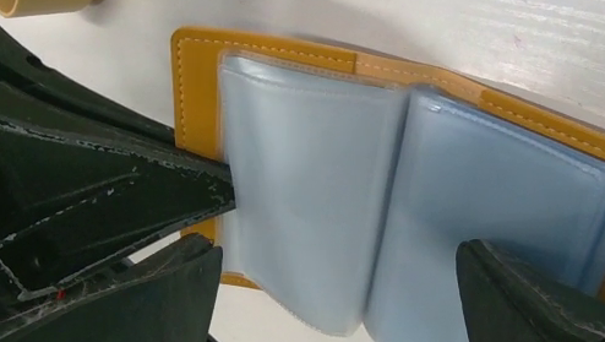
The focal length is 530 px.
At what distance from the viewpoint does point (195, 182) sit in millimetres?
185

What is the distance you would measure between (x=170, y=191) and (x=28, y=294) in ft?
0.19

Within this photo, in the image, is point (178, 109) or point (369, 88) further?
point (178, 109)

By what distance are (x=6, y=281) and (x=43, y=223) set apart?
0.02 metres

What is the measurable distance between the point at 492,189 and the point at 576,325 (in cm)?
6.5

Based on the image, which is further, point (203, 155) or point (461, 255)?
point (203, 155)

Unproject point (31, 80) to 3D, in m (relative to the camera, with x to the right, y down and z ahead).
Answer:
(-0.088, -0.029, 0.180)

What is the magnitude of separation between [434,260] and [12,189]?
13.7 cm

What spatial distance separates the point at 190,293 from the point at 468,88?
0.09m

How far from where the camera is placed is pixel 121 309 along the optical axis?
91 millimetres

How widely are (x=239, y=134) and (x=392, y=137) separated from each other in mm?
51

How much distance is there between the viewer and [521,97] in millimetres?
139

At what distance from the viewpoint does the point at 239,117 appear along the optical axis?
17.3cm

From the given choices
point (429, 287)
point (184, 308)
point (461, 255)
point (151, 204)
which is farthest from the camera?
point (151, 204)

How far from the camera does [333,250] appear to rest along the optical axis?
0.18 m

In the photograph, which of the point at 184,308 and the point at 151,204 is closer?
the point at 184,308

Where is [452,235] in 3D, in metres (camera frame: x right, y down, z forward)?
(0.045, 0.019, 0.154)

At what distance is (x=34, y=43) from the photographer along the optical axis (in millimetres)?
392

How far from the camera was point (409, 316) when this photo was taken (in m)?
0.18

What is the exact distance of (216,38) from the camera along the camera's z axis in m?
0.17

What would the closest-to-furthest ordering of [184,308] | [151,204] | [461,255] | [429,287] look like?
[184,308]
[461,255]
[429,287]
[151,204]

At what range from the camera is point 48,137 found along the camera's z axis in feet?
0.55

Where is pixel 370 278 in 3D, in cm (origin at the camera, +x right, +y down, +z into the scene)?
(2.4, 3.8, 18.4)
